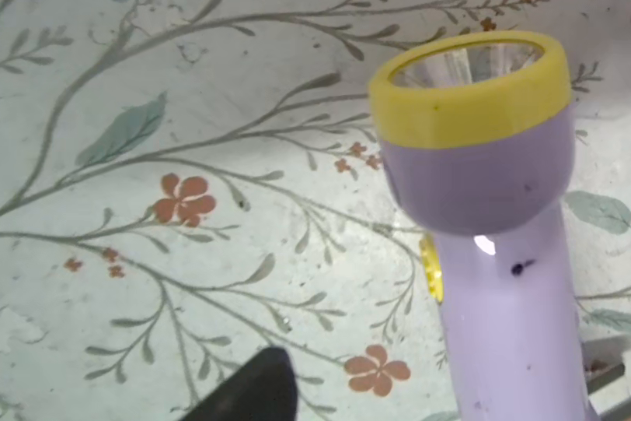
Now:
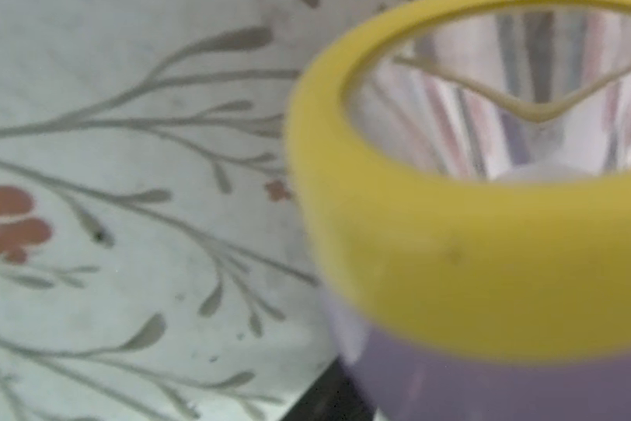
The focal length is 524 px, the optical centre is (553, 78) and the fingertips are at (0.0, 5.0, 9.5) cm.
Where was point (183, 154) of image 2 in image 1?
[292, 148]
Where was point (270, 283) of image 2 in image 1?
[337, 227]
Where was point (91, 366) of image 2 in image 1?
[227, 295]
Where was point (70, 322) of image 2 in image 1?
[218, 265]
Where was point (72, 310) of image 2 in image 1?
[220, 256]
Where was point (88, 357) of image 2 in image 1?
[226, 289]
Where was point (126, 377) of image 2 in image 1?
[248, 302]
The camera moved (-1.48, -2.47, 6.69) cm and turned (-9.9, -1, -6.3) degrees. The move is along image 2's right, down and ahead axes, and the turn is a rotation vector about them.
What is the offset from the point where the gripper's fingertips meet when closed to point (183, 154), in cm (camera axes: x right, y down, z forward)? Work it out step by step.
Same point in image 1: (292, 148)
Lens distortion: small
Without the rotation = (292, 148) rotated by (9.9, 1, 6.3) degrees = (303, 29)
Disparity in y = 29 - 154 = -125 px
Pixels from centre = 29 - 78 = -49 px
Depth = (focal length · move down - pixels from centre · move ahead) / disparity = (524 · (-2.47) - (-49) · 6.69) / (-125) = (-1294.28 - (-327.81)) / (-125) = -966.47 / (-125) = 7.7 cm
Right of the camera = (x - centre x) · depth / focal length = (183 - 553) · 7.7 / 524 = -5.4 cm
Down from the camera = (y - centre y) · depth / focal length = (154 - 78) · 7.7 / 524 = 1.1 cm
Offset = (right, down, depth) - fingertips = (-5.4, 1.1, 7.7) - (0.0, 5.0, 9.5) = (-5.4, -3.9, -1.8) cm
Between the fingers? no
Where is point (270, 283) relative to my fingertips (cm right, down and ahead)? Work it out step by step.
Same point in image 1: (337, 227)
Lens distortion: small
Without the rotation = (337, 227) rotated by (9.9, 1, 6.3) degrees = (344, 109)
Disparity in y = 109 - 283 = -174 px
Pixels from centre = 109 - 78 = 31 px
Depth = (focal length · move down - pixels from centre · move ahead) / disparity = (524 · (-2.47) - 31 · 6.69) / (-174) = (-1294.28 - 207.39) / (-174) = -1501.67 / (-174) = 8.6 cm
Right of the camera ≈ -4.6 cm
Down from the camera ≈ 3.2 cm
Offset = (right, down, depth) - fingertips = (-4.6, 3.2, 8.6) - (0.0, 5.0, 9.5) = (-4.6, -1.8, -0.9) cm
Between the fingers? no
